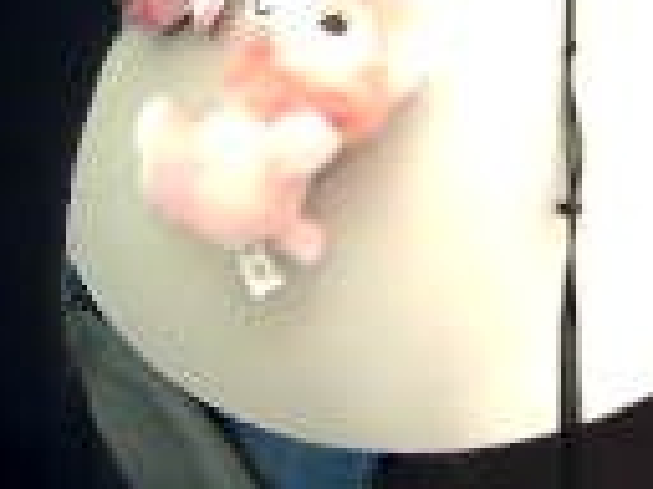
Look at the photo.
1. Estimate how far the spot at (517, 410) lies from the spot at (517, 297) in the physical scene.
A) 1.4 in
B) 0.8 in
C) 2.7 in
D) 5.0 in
C) 2.7 in
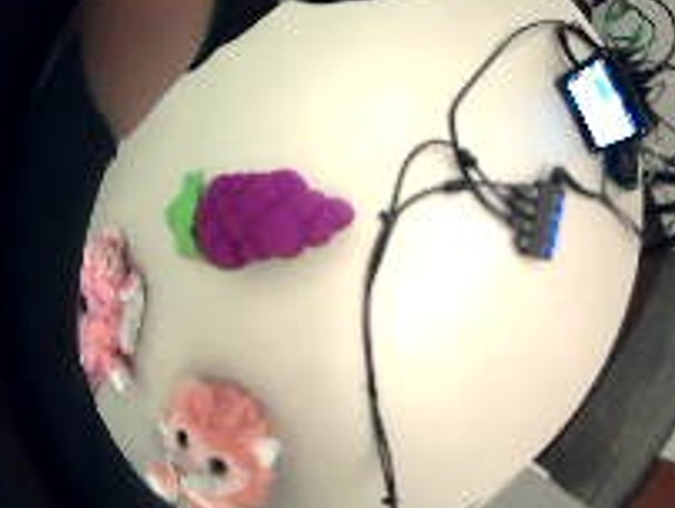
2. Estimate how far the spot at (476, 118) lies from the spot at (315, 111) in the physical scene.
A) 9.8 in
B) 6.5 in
B) 6.5 in
